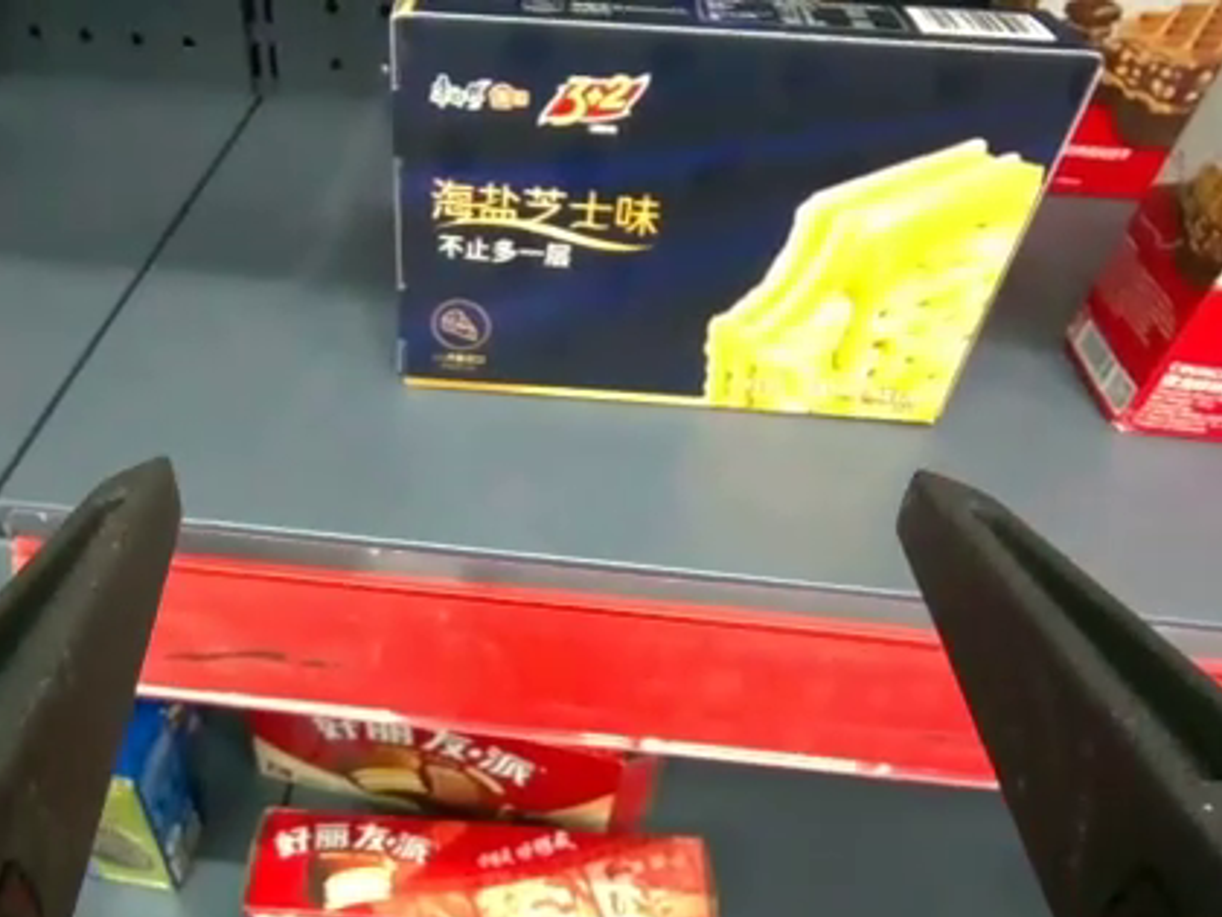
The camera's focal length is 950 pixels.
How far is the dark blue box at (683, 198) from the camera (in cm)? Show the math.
Physical span: about 16.1 cm
Edge pixels: (393, 179), (1031, 221)
Span in pixels = sqrt((1031 - 393)^2 + (221 - 179)^2) = 639 px
Depth = focal length * physical span / span in pixels = 950 * 16.1 / 639 = 23.9 cm
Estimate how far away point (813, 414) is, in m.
0.28
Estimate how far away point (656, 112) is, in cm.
22.7
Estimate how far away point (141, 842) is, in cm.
55.8
